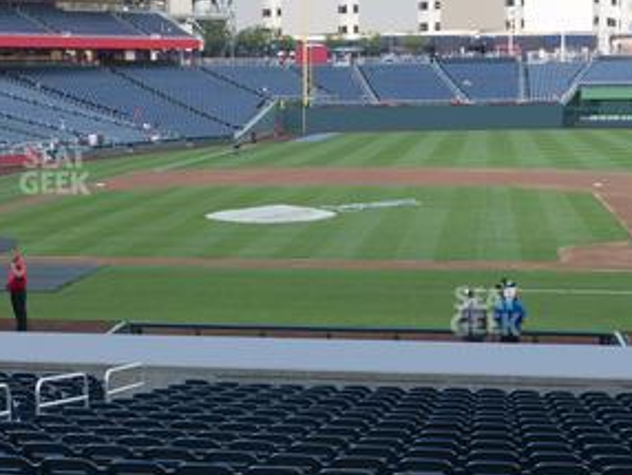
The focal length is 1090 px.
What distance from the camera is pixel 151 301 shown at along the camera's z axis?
2487 centimetres

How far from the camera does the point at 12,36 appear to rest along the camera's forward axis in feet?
244

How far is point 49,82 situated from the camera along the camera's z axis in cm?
7399

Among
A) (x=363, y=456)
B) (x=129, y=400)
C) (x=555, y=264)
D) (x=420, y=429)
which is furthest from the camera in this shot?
(x=555, y=264)

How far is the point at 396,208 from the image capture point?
38.9 m

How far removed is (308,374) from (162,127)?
2250 inches

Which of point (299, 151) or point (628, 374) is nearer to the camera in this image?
point (628, 374)

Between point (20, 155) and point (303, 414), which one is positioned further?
point (20, 155)

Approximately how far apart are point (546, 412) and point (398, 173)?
123 feet

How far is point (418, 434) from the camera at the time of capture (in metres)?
10.9

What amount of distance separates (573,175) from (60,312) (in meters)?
29.2

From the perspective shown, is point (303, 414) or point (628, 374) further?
point (628, 374)

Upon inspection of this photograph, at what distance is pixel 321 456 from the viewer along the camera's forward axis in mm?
9549

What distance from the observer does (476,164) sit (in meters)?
53.2

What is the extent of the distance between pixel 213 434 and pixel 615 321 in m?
13.9

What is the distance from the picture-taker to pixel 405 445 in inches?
404

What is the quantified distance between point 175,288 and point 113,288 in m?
1.57

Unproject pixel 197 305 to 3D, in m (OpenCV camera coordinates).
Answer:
(-2.65, 1.53, 24.24)

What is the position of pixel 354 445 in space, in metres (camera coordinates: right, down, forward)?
(0.35, 1.93, 10.19)

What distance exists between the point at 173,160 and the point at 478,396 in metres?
45.2

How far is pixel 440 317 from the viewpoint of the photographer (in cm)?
2309

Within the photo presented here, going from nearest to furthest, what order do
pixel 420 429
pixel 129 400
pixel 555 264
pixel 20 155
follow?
pixel 420 429, pixel 129 400, pixel 555 264, pixel 20 155

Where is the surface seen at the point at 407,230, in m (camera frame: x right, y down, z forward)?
(2.85, -0.21, 34.17)
